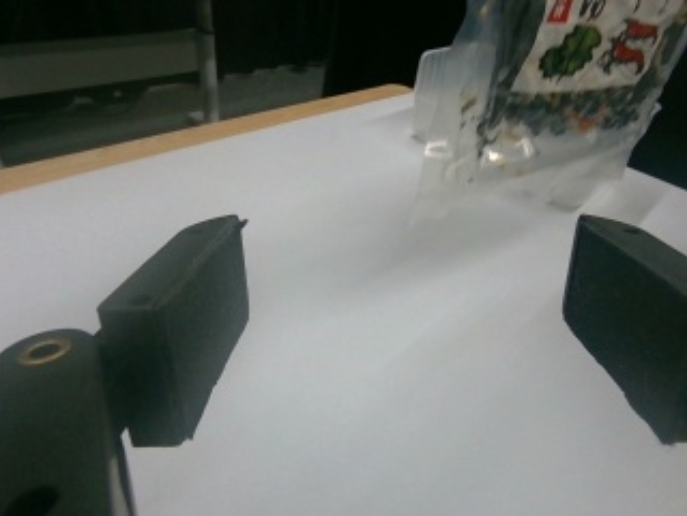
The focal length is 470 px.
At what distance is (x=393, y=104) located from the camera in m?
0.640

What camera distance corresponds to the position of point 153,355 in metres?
0.074

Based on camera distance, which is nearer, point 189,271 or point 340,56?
point 189,271

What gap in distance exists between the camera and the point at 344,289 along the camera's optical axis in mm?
332

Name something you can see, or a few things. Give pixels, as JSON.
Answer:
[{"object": "bag", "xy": [569, 74]}]

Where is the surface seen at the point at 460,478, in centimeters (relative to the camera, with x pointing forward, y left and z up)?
(22.9, -5.9, -11.1)

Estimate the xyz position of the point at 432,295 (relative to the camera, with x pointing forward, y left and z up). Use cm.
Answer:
(33.6, -6.5, -2.7)

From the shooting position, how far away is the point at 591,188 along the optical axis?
1.425 ft

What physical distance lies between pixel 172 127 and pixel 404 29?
1.099 meters

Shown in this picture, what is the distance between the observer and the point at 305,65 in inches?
105.08

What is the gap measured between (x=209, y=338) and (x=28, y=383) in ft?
0.097

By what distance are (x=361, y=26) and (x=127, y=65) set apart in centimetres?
84.5

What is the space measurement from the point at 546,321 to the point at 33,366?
0.322 meters

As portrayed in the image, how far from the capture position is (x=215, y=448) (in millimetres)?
232

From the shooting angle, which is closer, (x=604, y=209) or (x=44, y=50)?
(x=604, y=209)

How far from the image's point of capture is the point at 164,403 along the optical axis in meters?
0.077

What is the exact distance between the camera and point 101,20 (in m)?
1.787

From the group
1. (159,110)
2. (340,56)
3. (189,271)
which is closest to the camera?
(189,271)
